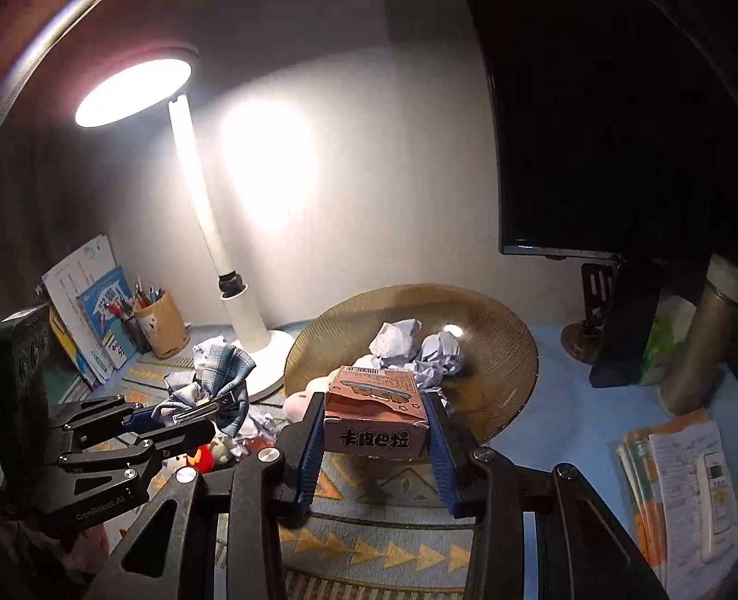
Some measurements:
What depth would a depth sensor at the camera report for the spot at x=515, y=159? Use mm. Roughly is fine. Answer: approximately 191 mm
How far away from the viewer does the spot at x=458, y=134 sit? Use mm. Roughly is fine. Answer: approximately 273 mm
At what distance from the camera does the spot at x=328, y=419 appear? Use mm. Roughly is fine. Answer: approximately 102 mm
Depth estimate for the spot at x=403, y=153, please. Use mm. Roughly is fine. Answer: approximately 301 mm
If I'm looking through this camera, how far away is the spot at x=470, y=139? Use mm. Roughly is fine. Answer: approximately 273 mm
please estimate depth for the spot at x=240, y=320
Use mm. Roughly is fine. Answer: approximately 393 mm
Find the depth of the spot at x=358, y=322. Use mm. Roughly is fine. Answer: approximately 400 mm
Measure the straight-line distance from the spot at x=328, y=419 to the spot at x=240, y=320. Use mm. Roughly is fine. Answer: approximately 345 mm
